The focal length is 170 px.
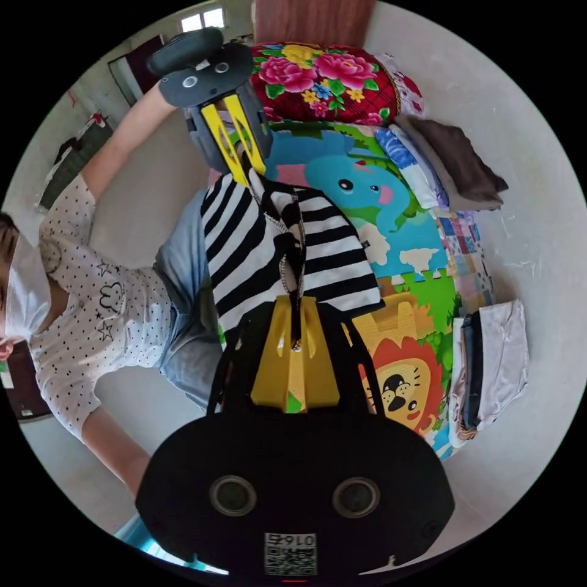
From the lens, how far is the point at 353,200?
0.458 meters

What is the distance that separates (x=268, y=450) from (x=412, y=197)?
74.9cm

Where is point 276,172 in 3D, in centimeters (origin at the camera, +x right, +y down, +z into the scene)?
(-5.9, -40.2, 45.9)

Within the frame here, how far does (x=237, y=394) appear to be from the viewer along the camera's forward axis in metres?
0.060

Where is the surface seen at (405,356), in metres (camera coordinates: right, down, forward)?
(0.305, 0.159, 0.406)

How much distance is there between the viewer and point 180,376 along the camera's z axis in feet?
1.849

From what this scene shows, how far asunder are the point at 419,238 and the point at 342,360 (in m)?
0.590

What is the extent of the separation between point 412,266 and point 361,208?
23.2 centimetres

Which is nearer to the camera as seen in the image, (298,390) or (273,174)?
(298,390)

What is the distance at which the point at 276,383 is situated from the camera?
0.214 ft

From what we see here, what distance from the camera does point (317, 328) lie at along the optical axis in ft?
0.296

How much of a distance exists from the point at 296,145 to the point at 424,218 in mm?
530

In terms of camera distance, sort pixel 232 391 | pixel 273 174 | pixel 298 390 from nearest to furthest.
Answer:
pixel 232 391 < pixel 298 390 < pixel 273 174

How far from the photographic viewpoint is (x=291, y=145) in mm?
478

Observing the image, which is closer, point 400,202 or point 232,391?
point 232,391

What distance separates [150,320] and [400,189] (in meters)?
0.959

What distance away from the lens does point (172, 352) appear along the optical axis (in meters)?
0.553

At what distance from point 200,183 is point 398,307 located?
5.259ft

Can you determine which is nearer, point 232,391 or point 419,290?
point 232,391

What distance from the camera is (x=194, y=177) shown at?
1114 mm

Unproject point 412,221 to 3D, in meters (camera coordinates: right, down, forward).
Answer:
(0.394, -0.263, 0.464)

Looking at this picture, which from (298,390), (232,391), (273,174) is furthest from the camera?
(273,174)

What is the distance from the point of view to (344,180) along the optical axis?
1.532ft
